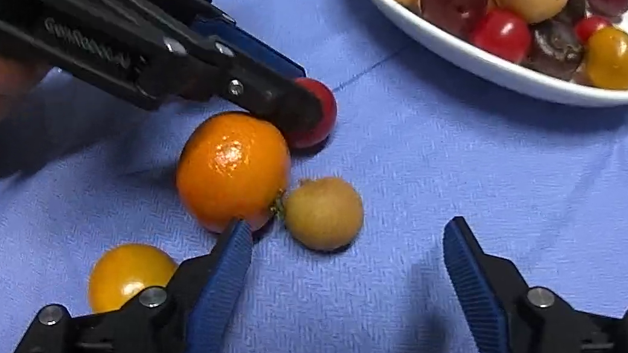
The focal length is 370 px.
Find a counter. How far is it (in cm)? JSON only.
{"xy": [474, 169], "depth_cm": 16.3}
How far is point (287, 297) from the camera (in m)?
0.127
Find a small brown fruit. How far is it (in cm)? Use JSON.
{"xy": [324, 213], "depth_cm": 12.6}
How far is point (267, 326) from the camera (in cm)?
12.0
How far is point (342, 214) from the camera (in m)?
0.128
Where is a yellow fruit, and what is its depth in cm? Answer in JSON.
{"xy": [128, 273], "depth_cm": 9.8}
